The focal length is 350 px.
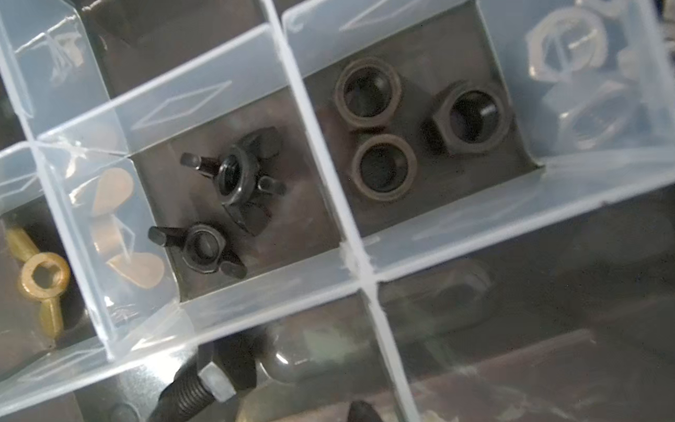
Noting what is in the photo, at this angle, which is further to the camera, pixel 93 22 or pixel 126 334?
pixel 93 22

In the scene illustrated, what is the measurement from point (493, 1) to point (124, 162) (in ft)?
0.488

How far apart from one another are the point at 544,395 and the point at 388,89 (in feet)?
0.419

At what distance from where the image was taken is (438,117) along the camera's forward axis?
0.134 m

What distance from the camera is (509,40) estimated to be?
0.140 meters

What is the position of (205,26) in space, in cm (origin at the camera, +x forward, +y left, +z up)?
(13.7, 5.4, 7.1)

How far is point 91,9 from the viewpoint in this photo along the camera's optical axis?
0.428 feet

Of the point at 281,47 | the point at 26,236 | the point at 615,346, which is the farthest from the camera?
the point at 615,346

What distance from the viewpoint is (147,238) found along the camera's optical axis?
0.126 metres

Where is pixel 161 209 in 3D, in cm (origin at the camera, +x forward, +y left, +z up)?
(13.9, 7.5, 0.1)

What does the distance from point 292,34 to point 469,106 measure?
0.075 meters

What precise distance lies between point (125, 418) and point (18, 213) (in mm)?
101

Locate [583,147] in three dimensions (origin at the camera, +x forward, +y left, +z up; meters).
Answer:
(0.124, -0.070, 0.017)

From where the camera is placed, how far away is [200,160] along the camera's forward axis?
0.400 ft

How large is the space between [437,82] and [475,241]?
3.02 inches

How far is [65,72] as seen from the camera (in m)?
0.106

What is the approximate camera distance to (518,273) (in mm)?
154

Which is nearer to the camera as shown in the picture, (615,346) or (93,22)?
(93,22)

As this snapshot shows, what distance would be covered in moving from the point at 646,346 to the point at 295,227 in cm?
13.7

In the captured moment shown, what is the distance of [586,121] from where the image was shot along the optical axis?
0.394 ft

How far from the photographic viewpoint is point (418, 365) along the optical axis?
15.4cm

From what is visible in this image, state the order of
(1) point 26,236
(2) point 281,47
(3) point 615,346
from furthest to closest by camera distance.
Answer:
(3) point 615,346, (1) point 26,236, (2) point 281,47

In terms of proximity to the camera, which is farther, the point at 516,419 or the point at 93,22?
the point at 516,419
